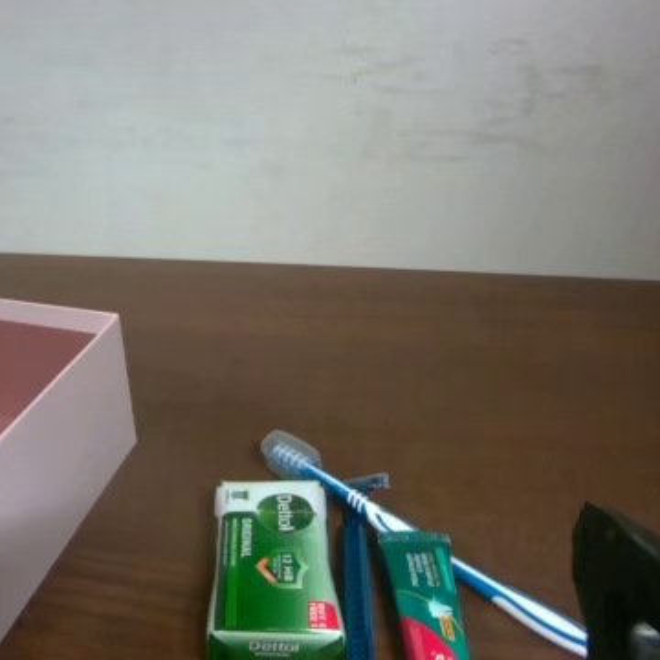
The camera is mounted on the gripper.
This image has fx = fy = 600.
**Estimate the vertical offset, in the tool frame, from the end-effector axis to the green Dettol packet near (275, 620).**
Nudge it 13.3 centimeters down.

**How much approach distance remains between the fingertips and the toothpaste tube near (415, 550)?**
Estimated 14.0 centimeters.

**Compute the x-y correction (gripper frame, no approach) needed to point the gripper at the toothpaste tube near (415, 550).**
It needs 8.0 centimeters right and 14.1 centimeters down.

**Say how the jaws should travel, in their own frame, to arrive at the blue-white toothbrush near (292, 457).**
Shift 2.6 centimeters right, 13.4 centimeters down and 20.2 centimeters forward.

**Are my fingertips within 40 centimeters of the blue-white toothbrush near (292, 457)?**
Yes

